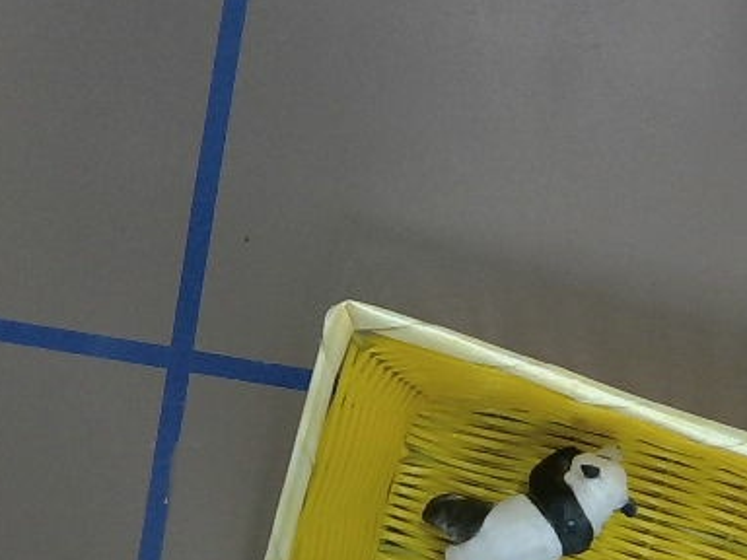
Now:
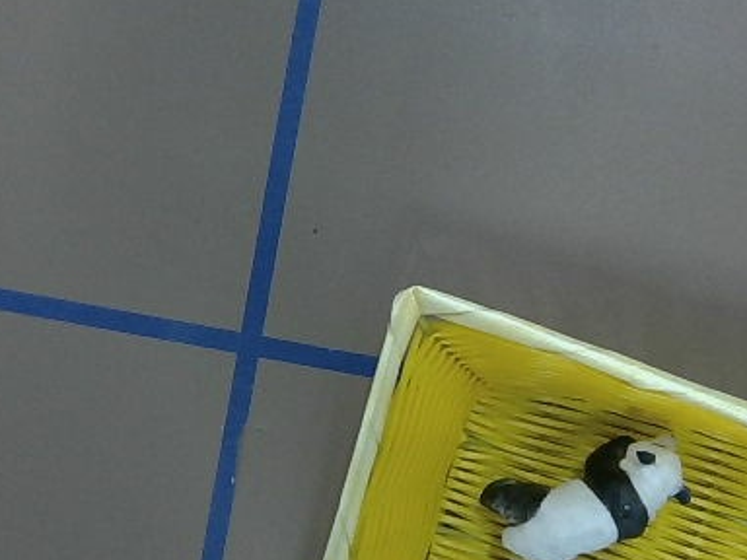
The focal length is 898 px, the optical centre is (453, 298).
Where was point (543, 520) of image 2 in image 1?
[486, 538]
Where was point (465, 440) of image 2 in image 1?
[407, 454]
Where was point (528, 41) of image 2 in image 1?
[465, 41]
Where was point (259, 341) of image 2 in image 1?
[190, 355]
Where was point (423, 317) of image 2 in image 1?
[356, 333]
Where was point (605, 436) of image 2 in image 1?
[551, 447]
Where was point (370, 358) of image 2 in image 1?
[306, 373]
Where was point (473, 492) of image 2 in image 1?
[416, 508]
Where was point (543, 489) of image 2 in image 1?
[487, 504]
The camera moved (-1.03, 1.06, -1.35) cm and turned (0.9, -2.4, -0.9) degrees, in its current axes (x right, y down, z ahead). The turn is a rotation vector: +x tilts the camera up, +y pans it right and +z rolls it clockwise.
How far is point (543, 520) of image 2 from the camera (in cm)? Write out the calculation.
Same point in image 1: (486, 538)
Lens distortion: small
Corrected for the turn = (486, 538) rotated by (-0.9, 2.4, 0.9) degrees = (520, 555)
Disparity in y = 555 − 520 = 35 px
Pixels from centre = 555 − 298 = 257 px
Depth = (focal length × move down − pixels from centre × move ahead) / disparity = (898 × 1.06 − 257 × (-1.35)) / 35 = (951.88 − (-346.95)) / 35 = 1298.83 / 35 = 37.1 cm
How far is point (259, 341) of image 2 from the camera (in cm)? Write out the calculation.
Same point in image 1: (190, 355)
Lens distortion: small
Corrected for the turn = (190, 355) rotated by (-0.9, 2.4, 0.9) degrees = (229, 365)
Disparity in x = 229 − 259 = -30 px
Pixels from centre = 229 − 453 = -224 px
Depth = (focal length × move right − pixels from centre × move ahead) / disparity = (898 × (-1.03) − (-224) × (-1.35)) / (-30) = (-924.94 − 302.4) / (-30) = -1227.34 / (-30) = 40.9 cm
